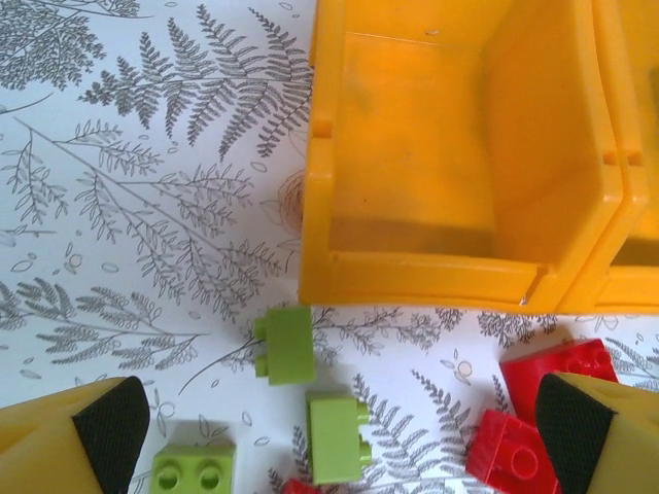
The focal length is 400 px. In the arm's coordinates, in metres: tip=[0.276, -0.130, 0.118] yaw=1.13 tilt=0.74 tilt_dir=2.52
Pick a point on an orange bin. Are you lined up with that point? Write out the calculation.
Orange bin: at (453, 154)
Where the gripper would land if lowered vertically: (309, 380)
Gap right in the image ≈ 0.085 m
Gap up in the image ≈ 0.123 m
Image right, in the arm's axes = (cos(yaw), sin(yaw)) = (cos(1.13), sin(1.13)) = (0.427, 0.904)
Image up, in the arm's axes = (-sin(yaw), cos(yaw)) = (-0.904, 0.427)
Move = gap right * image right + gap up * image up = 0.085 * (0.427, 0.904) + 0.123 * (-0.904, 0.427) = (-0.075, 0.129) m
Goal = tip + move = (0.276, -0.130) + (-0.075, 0.129) = (0.201, -0.001) m
Distance to move = sqrt((-0.075)^2 + 0.129^2) = 0.149 m
Lined up (within 0.02 m)? 0.149 >= 0.02, so no
